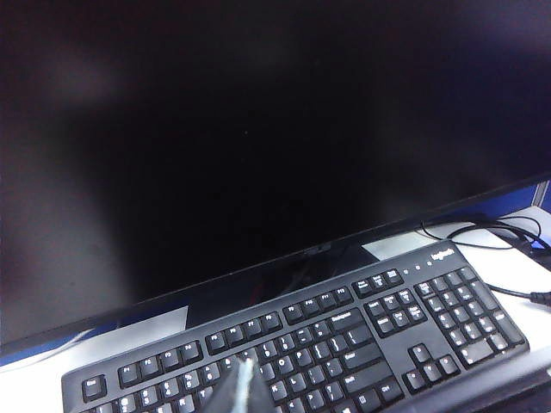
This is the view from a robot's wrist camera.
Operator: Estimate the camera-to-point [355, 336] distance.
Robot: ~39.9 cm
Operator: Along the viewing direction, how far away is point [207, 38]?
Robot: ~23.2 cm
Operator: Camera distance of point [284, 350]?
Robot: ~38.6 cm
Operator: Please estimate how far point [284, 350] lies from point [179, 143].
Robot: ~23.4 cm
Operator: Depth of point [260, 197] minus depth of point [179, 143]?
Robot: ~4.9 cm
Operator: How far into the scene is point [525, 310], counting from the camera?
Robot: ~45.9 cm
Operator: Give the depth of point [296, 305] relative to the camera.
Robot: ~41.6 cm
